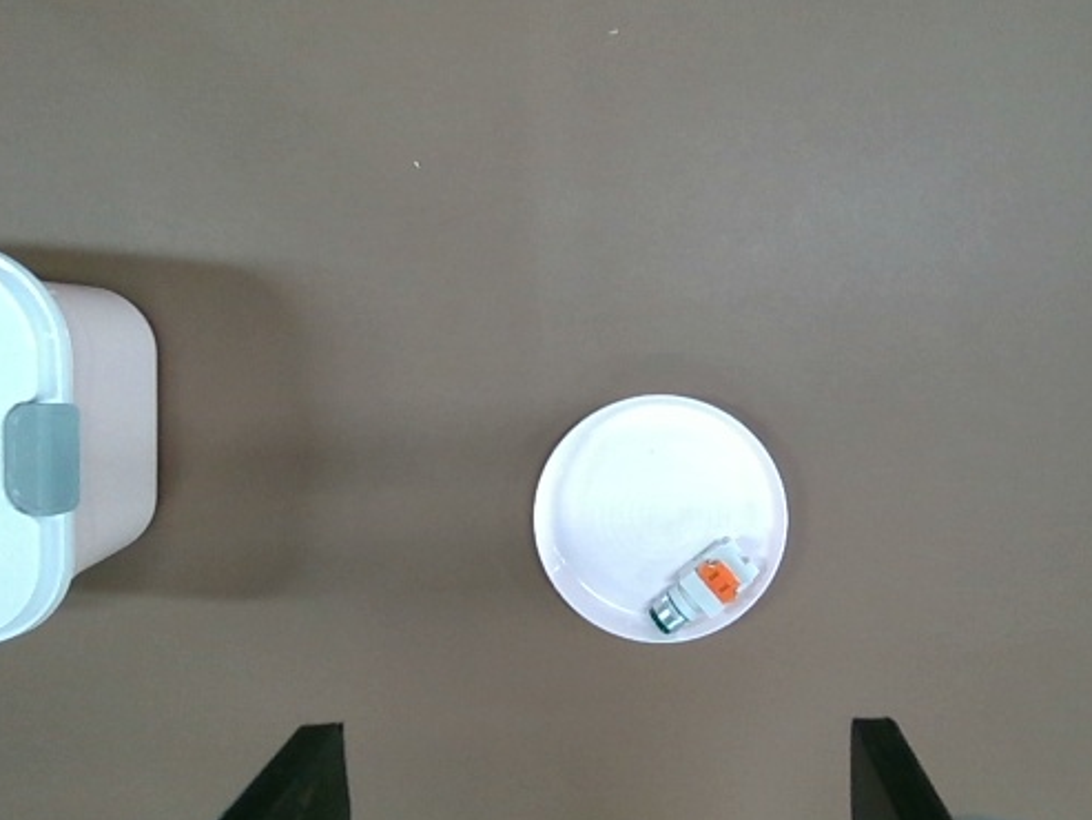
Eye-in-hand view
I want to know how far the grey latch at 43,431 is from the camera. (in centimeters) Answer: About 48 centimeters from the camera.
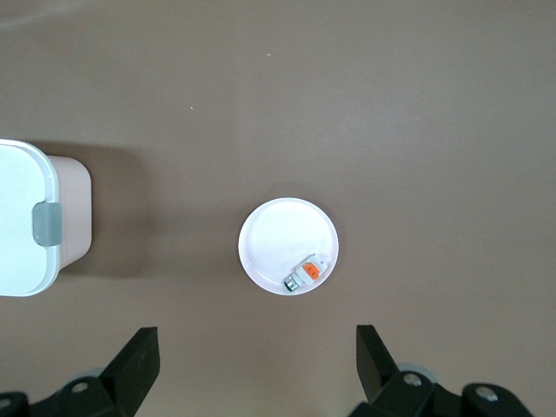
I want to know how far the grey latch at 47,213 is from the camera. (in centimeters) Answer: About 48 centimeters from the camera.
